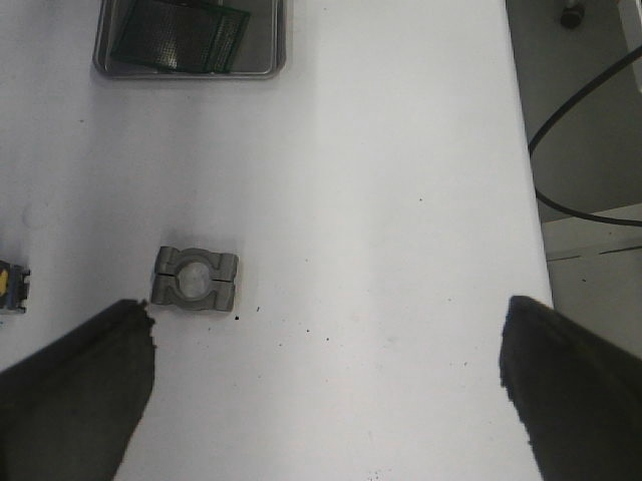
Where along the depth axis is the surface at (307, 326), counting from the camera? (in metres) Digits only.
0.324
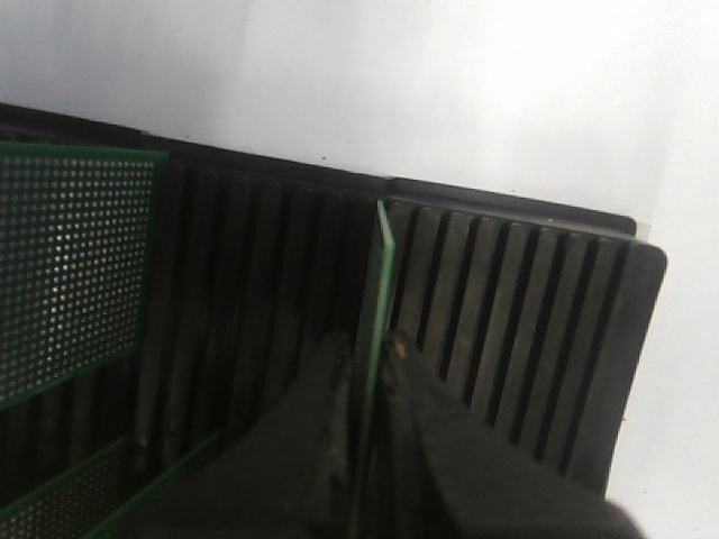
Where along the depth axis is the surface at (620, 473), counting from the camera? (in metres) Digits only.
0.213
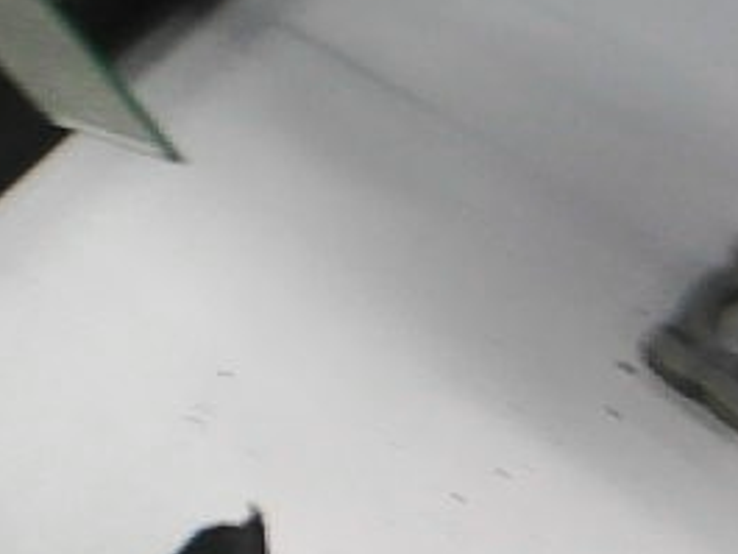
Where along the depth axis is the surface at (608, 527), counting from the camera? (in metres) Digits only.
0.366
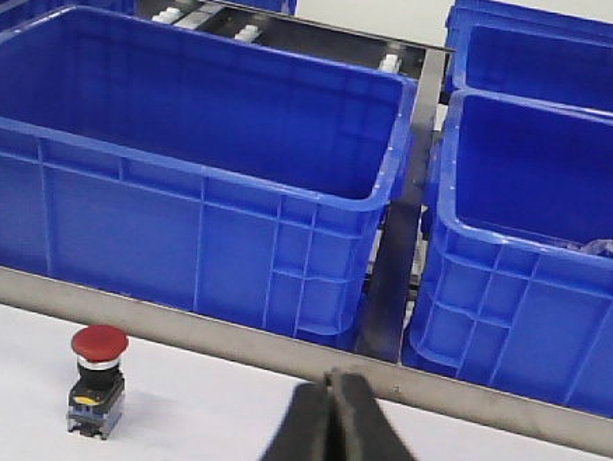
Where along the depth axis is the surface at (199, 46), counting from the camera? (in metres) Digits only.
0.809
